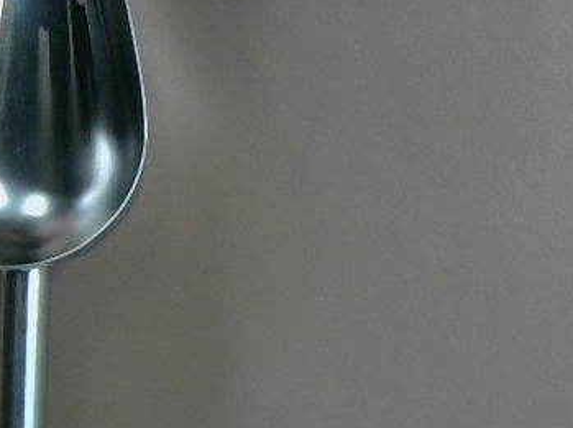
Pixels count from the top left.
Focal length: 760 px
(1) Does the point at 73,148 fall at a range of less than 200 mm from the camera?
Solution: No
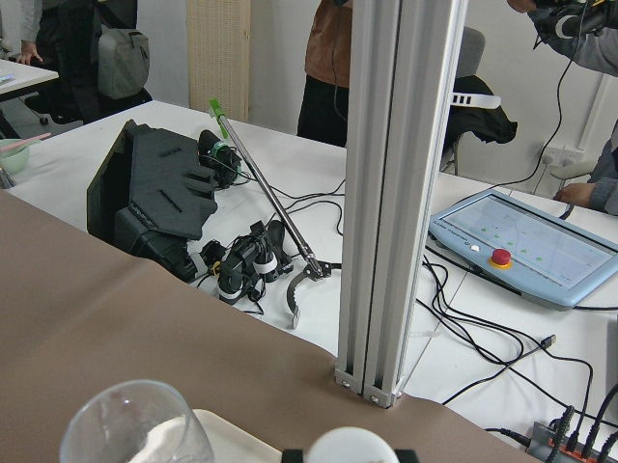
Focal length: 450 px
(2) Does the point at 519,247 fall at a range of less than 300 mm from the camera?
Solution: No
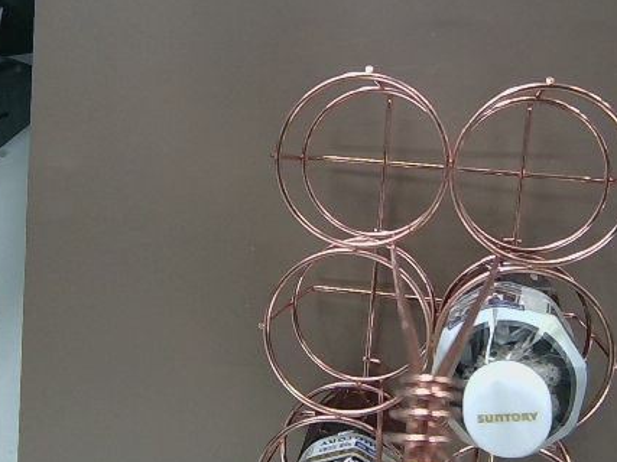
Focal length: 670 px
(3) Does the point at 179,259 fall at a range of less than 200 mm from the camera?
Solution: No
